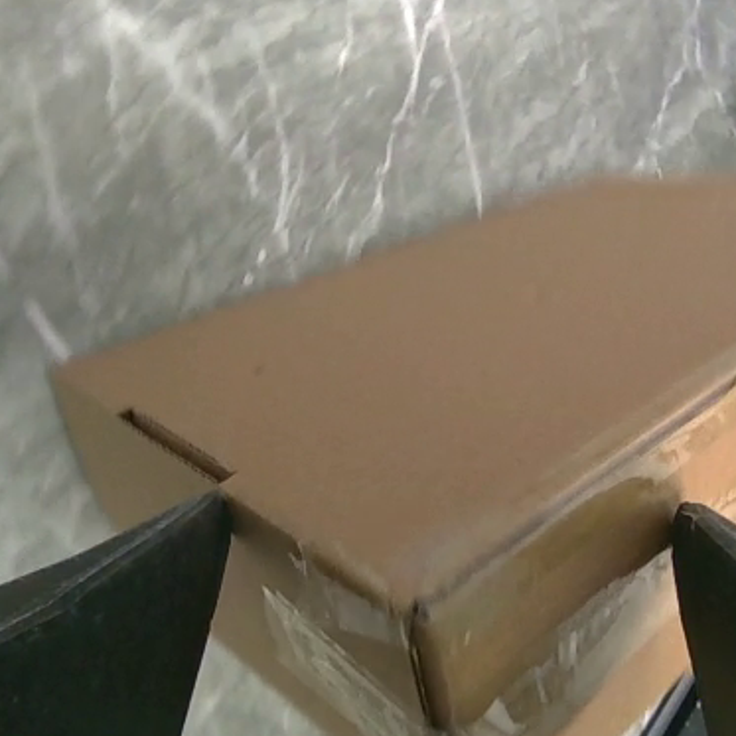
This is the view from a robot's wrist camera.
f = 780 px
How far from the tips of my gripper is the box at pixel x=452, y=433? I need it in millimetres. Around 16 millimetres, I'd say.
